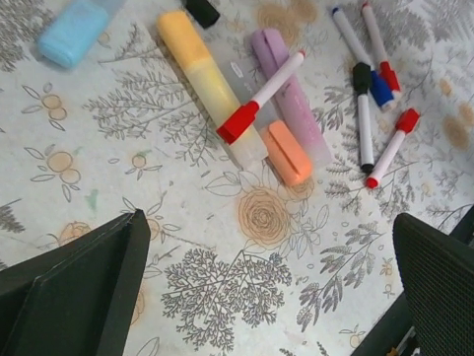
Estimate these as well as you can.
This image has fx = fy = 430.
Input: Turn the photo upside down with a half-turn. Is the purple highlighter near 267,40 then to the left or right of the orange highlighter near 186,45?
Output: left
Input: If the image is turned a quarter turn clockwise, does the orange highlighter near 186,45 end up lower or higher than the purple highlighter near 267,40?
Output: higher
